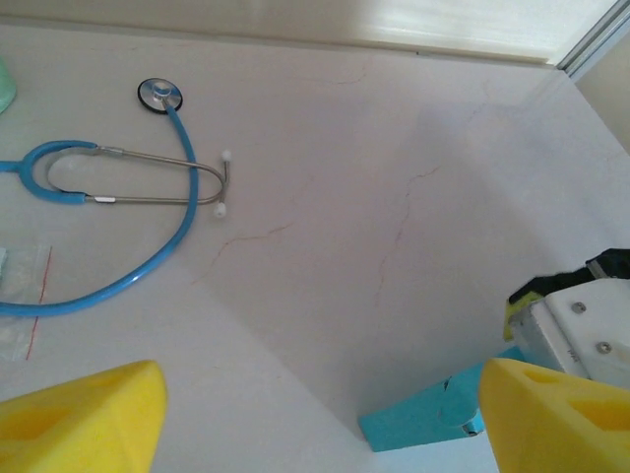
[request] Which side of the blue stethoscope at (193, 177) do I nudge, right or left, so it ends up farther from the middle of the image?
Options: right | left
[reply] right
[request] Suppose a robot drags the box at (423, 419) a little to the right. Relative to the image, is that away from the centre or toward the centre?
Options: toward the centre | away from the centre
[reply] away from the centre
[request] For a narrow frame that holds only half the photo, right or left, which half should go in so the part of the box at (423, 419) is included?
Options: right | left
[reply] right
